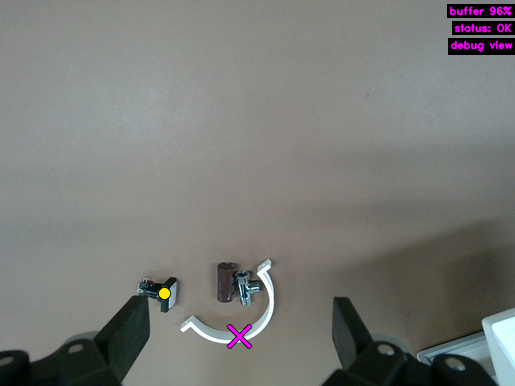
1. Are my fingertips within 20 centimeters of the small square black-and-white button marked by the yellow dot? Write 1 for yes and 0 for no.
0
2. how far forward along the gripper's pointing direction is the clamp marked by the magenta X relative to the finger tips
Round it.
Around 37 centimeters
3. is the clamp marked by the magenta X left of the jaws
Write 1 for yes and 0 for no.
1
